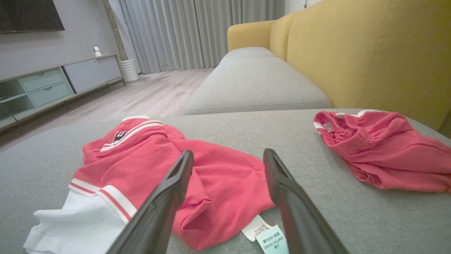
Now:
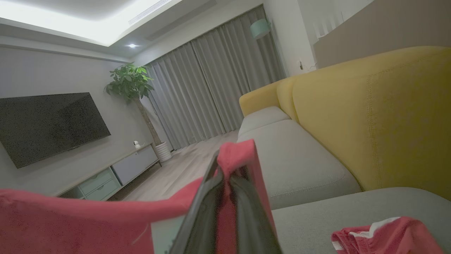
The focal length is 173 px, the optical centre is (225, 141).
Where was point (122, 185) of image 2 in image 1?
[76, 92]
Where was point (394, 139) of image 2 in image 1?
[393, 60]
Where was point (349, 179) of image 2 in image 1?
[327, 103]
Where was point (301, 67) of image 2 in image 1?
[304, 6]
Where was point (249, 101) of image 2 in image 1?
[238, 34]
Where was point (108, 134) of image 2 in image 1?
[61, 28]
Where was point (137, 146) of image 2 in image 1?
[97, 54]
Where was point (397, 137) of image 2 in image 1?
[397, 58]
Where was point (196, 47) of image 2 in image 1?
out of view
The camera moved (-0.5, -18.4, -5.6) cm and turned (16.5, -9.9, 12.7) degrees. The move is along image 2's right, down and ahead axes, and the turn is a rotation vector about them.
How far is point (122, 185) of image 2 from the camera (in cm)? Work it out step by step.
Match in image 1: (76, 92)
Lens distortion: too large to triangulate
Depth ≈ 236.0 cm
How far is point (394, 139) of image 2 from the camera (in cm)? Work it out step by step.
Match in image 1: (393, 60)
Lens distortion: too large to triangulate
Depth ≈ 46.4 cm
